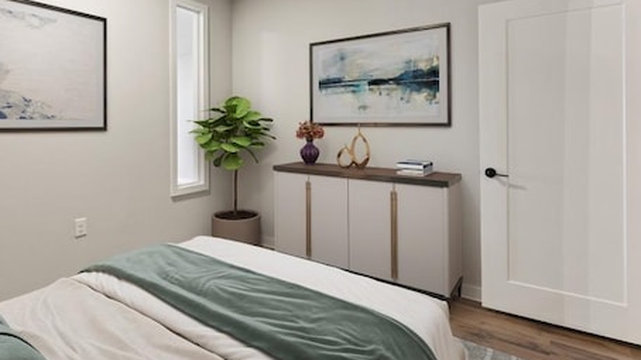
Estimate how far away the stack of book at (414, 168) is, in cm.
293.2
